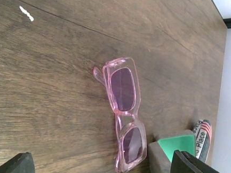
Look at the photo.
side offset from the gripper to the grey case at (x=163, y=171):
82 millimetres right
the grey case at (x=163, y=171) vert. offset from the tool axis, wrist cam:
147 millimetres down
